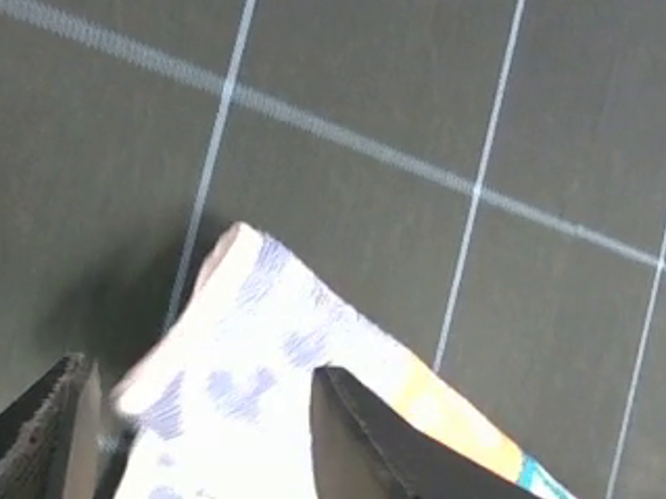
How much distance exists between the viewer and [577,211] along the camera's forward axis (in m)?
0.33

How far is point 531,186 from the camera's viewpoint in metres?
0.32

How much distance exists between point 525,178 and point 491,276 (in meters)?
0.04

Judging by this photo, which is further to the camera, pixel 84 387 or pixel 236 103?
pixel 236 103

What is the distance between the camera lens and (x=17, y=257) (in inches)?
8.16

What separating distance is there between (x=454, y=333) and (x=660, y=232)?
0.12 metres

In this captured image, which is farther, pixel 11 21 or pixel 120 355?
pixel 120 355

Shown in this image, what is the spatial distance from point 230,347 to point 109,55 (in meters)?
0.09

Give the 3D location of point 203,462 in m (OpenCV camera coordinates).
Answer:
(-0.037, 0.061, 0.229)

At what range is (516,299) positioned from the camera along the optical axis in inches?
12.39

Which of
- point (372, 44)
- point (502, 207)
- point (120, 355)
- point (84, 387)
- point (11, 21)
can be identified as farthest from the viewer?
point (502, 207)

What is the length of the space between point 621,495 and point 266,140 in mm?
221

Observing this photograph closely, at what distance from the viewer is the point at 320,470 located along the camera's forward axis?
13.3cm

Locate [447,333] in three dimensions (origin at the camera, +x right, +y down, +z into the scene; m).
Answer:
(0.040, 0.030, 0.296)

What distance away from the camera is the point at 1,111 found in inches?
8.02

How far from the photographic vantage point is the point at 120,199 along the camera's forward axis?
0.22m

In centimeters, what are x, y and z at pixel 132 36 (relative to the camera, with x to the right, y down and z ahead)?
(-5.6, -5.9, 22.4)

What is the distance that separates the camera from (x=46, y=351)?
0.696 ft

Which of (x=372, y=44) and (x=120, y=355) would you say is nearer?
(x=120, y=355)

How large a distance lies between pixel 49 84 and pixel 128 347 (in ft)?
0.25

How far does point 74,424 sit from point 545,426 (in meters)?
0.24

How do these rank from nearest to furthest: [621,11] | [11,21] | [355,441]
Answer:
1. [355,441]
2. [11,21]
3. [621,11]

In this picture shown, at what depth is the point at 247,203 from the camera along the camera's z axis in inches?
9.72
